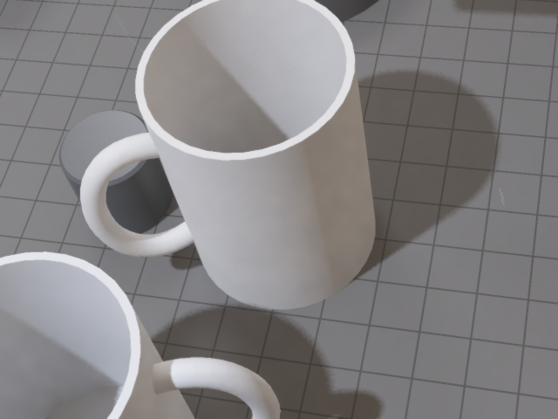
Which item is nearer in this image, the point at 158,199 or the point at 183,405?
the point at 183,405

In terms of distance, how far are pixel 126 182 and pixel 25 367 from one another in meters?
0.094

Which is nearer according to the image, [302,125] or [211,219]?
[211,219]

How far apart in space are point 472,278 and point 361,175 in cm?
7.4

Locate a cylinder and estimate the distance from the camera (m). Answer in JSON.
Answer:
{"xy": [130, 187], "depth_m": 0.459}

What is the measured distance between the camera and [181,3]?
0.567 meters

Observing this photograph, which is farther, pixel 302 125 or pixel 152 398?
pixel 302 125

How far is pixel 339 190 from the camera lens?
15.84 inches

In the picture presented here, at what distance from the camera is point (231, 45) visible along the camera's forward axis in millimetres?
428

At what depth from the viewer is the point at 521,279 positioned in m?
0.447

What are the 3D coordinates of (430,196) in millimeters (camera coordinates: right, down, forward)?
(69, -6, 476)

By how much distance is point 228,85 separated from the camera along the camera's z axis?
17.54 inches

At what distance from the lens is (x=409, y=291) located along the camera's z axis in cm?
45.2

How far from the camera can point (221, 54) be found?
0.430 meters

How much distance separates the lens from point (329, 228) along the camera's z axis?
1.361ft

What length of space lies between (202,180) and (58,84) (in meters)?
0.197

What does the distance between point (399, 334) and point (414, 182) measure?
0.257ft

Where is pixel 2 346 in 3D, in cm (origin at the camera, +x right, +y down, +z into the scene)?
(-10.3, 5.1, 38.9)
